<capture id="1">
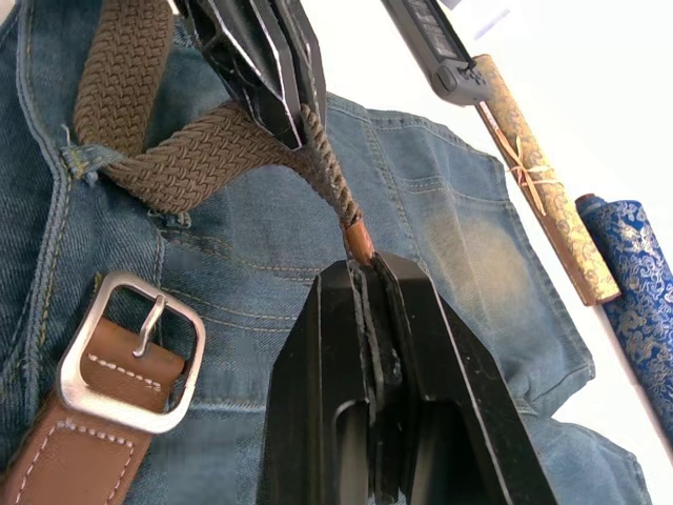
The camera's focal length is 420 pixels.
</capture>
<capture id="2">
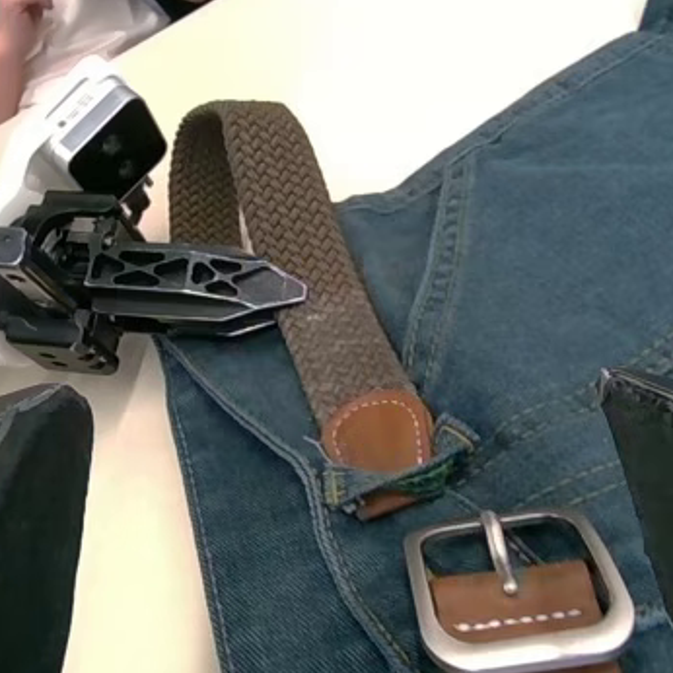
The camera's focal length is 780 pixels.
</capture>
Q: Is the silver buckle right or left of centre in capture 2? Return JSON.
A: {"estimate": "right"}
